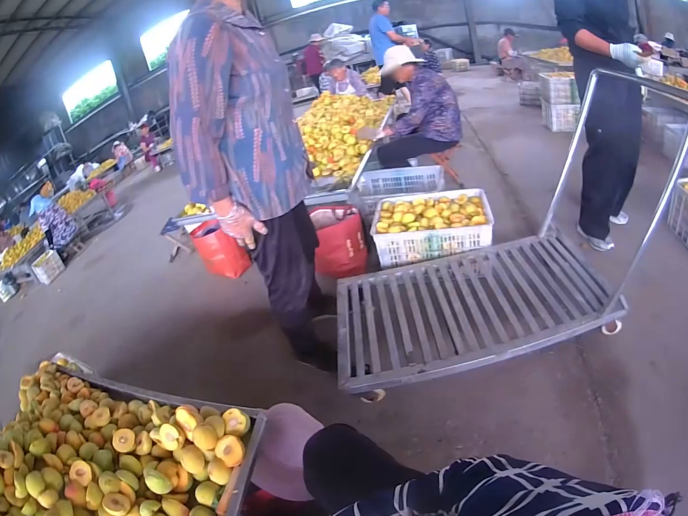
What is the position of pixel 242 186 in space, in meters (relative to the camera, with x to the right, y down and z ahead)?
(-0.255, -0.176, 0.833)

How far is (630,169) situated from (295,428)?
1896 millimetres

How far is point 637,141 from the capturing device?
4.015 feet

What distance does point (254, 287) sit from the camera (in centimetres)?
198.0

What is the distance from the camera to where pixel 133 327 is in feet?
6.162

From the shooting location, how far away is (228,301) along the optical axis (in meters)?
1.931

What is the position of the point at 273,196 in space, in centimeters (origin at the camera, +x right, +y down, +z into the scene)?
(-18.8, -16.3, 90.2)

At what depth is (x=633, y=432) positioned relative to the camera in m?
0.749

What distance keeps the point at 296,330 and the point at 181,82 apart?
87.2 cm

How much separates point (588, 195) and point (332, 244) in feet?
4.591

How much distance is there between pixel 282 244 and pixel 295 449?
1.847ft

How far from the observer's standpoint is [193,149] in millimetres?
707

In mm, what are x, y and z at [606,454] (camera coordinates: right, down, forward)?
(811, 635, 732)

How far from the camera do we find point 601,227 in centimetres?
150.6

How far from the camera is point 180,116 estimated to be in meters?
0.676

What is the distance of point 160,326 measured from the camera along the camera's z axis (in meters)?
1.841

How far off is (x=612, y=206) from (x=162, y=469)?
85.00 inches
